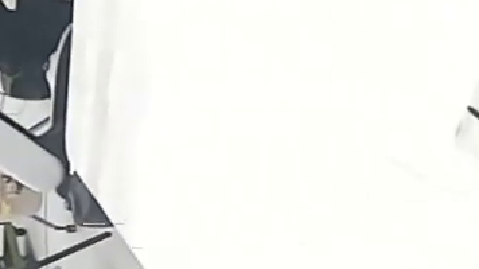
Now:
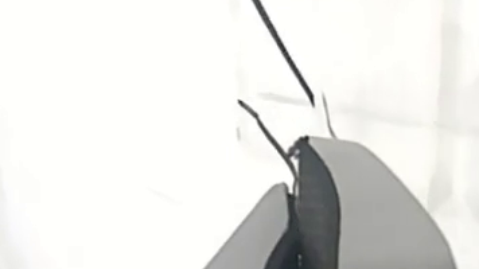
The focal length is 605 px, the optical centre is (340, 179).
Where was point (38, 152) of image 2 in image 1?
[199, 87]
